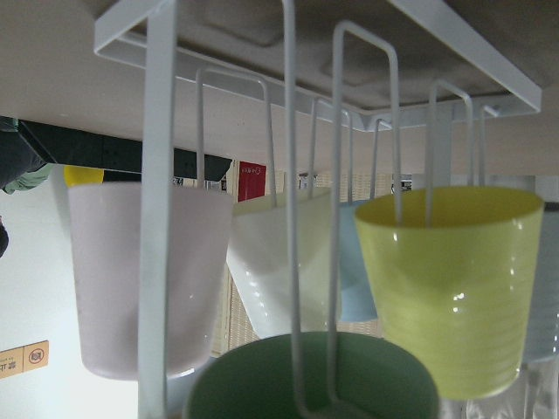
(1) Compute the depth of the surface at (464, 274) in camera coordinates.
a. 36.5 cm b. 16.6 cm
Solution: b
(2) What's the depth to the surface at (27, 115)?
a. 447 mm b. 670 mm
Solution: a
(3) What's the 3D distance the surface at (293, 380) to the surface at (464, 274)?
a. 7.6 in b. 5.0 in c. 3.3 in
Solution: c
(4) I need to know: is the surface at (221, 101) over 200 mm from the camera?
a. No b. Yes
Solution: b
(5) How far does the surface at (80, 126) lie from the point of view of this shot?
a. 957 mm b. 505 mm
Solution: b
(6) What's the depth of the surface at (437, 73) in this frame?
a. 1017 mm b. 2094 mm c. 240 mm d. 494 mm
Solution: c
